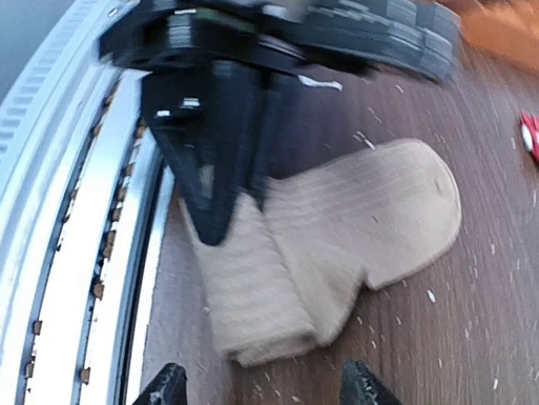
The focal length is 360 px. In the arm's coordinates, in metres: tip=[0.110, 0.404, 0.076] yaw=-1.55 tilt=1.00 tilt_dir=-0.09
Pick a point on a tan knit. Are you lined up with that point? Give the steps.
Tan knit: at (370, 217)
Spot straight below the gripper: (240, 387)
Offset right in the image ≈ 0.077 m
Offset up in the image ≈ 0.094 m
Image right, in the arm's axes = (cos(yaw), sin(yaw)) = (cos(-1.55), sin(-1.55)) = (0.021, -1.000)
Image up, in the arm's axes = (-sin(yaw), cos(yaw)) = (1.000, 0.021)
Move = offset right · image right + offset up · image up = 0.077 · (0.021, -1.000) + 0.094 · (1.000, 0.021) = (0.096, -0.075) m
New position = tip + move = (0.110, 0.404) + (0.096, -0.075) = (0.206, 0.329) m
Distance to move = √(0.096² + (-0.075)²) = 0.122 m
Lined up (within 0.02 m)? 0.122 ≥ 0.02, so no
